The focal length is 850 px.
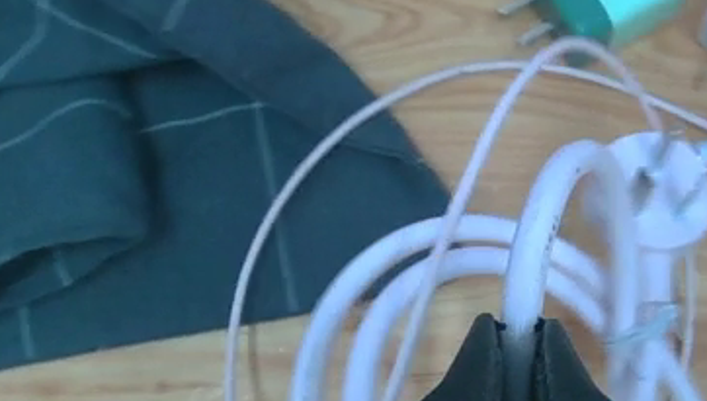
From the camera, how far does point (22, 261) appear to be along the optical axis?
11.72 inches

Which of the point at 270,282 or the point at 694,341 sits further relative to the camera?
the point at 270,282

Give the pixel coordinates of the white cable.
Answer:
(530, 245)

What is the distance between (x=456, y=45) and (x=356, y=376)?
123 millimetres

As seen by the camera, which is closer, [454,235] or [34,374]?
[454,235]

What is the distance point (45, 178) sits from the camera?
0.29 m

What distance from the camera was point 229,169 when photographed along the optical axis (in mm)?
307

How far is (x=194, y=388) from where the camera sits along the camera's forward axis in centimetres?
29.2

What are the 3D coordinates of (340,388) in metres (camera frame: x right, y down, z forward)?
(-0.003, 0.062, 0.282)

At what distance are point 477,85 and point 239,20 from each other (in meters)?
0.08

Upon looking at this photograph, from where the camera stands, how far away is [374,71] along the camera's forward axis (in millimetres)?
311

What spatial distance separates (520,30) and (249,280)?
130 mm

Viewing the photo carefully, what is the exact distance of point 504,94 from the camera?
11.65 inches

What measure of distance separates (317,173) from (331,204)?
12 millimetres

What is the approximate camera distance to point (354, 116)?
300 millimetres

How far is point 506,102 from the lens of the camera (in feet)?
0.97

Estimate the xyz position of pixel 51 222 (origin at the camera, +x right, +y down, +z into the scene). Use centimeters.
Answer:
(-9.1, 0.7, 28.4)
